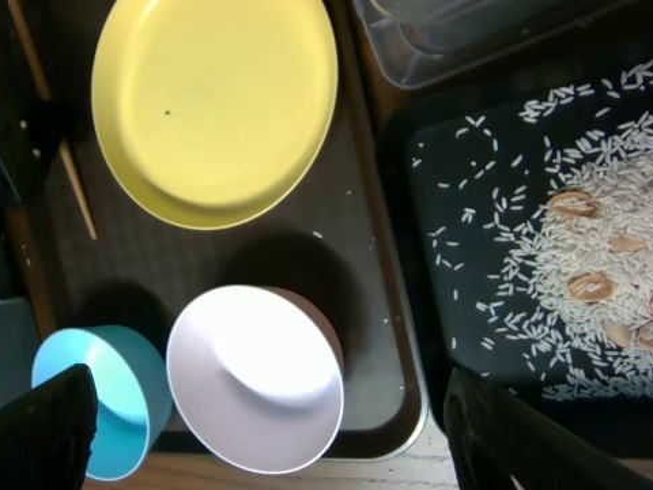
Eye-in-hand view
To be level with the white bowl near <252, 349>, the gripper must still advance 0.182 meters.
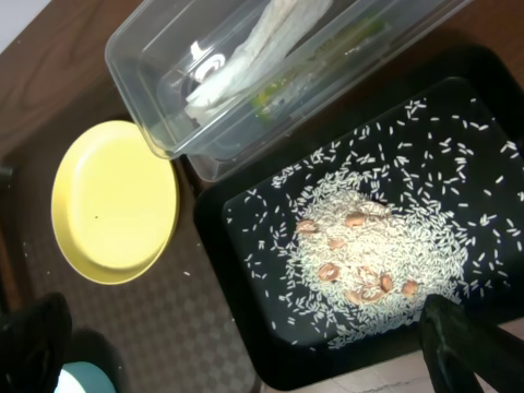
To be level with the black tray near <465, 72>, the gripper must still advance 0.220 meters.
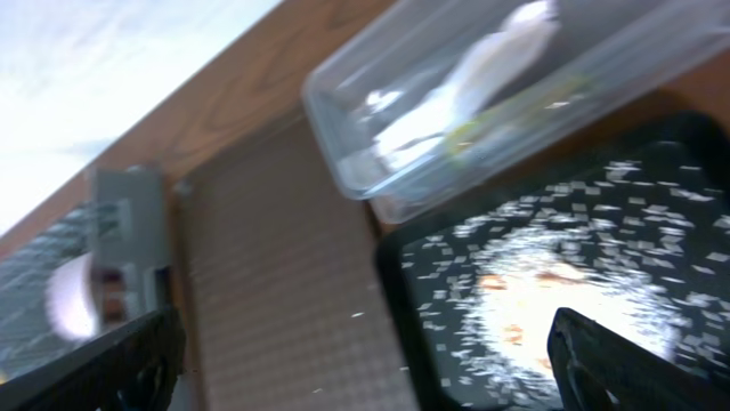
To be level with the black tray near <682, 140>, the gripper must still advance 0.196 meters.
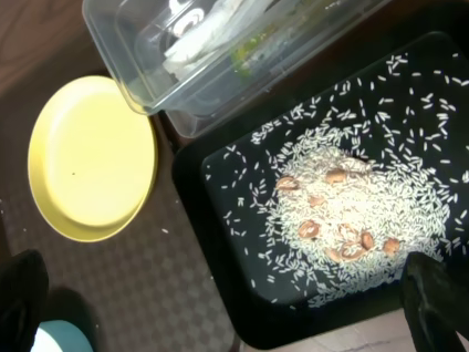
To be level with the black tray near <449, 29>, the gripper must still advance 0.219 meters.
